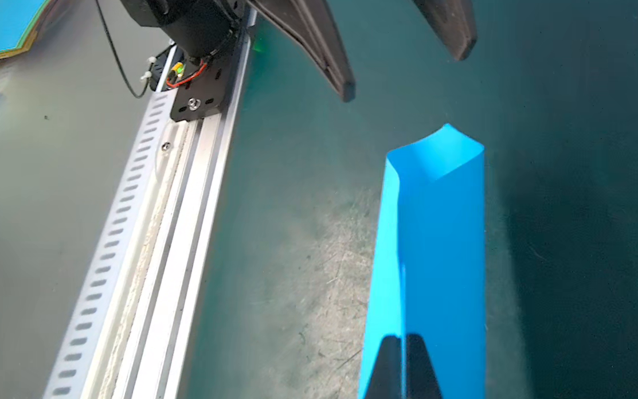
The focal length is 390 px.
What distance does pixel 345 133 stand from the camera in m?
0.353

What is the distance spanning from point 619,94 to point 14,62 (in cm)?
93.9

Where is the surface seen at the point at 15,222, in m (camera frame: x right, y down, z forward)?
(-0.348, 0.020, 0.530)

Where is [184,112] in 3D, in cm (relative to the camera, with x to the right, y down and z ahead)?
(-14.9, -9.6, 46.6)

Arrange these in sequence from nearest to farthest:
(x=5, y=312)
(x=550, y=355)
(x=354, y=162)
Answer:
(x=550, y=355) → (x=354, y=162) → (x=5, y=312)

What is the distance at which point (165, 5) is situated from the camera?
1.351 ft

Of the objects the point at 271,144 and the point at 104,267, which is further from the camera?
the point at 104,267

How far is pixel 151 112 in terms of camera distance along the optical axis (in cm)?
51.0

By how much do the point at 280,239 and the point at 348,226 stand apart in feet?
0.203

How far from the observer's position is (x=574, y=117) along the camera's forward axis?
0.837 feet

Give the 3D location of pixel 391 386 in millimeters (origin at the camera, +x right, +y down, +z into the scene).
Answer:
(16, 36, 84)

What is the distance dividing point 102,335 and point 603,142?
0.431 meters

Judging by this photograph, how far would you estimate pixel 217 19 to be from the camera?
0.465 metres

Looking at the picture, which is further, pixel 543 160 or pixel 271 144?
pixel 271 144

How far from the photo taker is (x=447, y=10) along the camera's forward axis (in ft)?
0.401

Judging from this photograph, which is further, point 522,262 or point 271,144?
point 271,144

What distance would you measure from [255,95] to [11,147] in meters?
0.406

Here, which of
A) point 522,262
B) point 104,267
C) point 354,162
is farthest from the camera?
point 104,267

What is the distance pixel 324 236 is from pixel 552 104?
0.206 meters

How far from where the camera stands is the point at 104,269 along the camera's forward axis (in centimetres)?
42.4

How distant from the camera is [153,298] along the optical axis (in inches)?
14.94

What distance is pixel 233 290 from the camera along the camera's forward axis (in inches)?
13.50

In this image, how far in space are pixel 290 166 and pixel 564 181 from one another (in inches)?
9.17
